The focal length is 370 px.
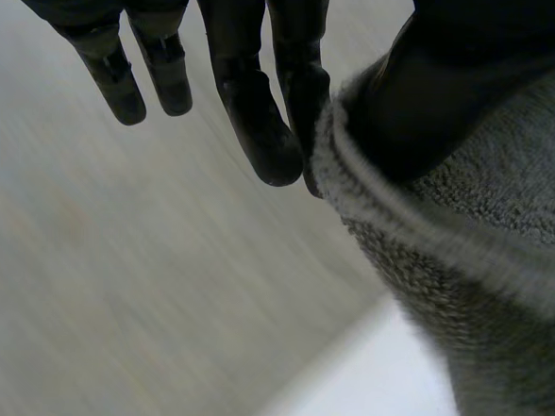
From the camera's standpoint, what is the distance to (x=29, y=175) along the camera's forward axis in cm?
49.9

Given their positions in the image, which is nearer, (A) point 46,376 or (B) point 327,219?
(A) point 46,376

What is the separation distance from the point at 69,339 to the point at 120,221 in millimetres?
170

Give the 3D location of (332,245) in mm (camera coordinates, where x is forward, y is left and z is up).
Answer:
(618, -93, -63)

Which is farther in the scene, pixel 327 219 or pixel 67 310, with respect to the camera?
pixel 327 219

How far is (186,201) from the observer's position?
21.89 inches

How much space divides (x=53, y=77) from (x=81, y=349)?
1.231 ft

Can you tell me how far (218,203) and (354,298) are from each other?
0.277 meters

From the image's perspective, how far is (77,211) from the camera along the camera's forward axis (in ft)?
1.678

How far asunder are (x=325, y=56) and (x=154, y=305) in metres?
0.497

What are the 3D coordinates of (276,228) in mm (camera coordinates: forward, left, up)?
(592, 2, -33)

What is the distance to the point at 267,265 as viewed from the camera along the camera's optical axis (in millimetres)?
582

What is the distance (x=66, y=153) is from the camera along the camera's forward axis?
0.515 meters

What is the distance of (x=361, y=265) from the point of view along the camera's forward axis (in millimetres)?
630

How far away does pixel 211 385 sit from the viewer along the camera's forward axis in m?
0.539

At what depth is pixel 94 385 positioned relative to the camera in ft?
1.628

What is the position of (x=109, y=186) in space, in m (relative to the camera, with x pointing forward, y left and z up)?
(0.527, 0.236, 0.030)

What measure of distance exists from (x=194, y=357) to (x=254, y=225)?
213 millimetres

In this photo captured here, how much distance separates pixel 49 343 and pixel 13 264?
0.114 meters

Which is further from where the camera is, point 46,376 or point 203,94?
point 203,94

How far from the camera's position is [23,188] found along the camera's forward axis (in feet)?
1.625
